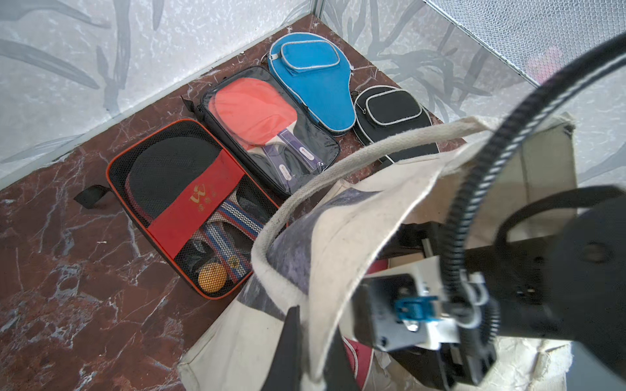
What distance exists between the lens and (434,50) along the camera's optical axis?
0.57 meters

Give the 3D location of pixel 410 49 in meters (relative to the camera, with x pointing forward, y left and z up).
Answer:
(0.604, -0.274, 0.374)

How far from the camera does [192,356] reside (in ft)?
0.99

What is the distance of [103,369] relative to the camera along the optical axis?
11.03 inches

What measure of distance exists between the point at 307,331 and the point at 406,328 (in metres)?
0.07

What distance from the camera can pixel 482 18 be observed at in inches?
16.84

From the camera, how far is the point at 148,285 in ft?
1.07

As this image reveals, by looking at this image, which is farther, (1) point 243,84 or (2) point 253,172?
(1) point 243,84

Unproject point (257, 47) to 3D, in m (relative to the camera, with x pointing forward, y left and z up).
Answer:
(0.553, 0.136, 0.347)

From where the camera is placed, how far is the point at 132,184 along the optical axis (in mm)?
341

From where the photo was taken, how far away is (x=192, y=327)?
1.047ft

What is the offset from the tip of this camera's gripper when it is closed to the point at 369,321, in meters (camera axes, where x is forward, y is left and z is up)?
(0.018, -0.030, -0.011)

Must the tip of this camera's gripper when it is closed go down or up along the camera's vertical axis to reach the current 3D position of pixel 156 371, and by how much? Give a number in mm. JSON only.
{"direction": "down", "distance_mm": 171}

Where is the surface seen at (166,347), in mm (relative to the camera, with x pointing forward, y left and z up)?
(304, 201, -199)

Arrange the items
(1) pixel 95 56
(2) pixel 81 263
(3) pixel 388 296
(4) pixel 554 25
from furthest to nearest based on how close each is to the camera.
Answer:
1. (4) pixel 554 25
2. (1) pixel 95 56
3. (2) pixel 81 263
4. (3) pixel 388 296

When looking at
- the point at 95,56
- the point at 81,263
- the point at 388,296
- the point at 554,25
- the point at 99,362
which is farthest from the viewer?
the point at 554,25

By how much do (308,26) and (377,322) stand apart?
72.8 cm

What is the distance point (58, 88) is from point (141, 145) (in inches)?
5.21

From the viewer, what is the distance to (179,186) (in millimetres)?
355

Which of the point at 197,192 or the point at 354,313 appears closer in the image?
the point at 354,313

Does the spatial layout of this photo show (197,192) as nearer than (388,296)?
No

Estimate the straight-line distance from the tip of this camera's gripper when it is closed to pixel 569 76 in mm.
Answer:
116

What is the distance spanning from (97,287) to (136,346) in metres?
0.10

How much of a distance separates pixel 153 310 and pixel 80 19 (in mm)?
399

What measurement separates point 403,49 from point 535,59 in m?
0.30

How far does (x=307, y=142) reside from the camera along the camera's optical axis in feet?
1.47

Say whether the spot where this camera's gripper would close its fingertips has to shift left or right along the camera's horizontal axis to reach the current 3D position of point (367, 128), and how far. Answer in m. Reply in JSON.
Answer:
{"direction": "right", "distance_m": 0.126}
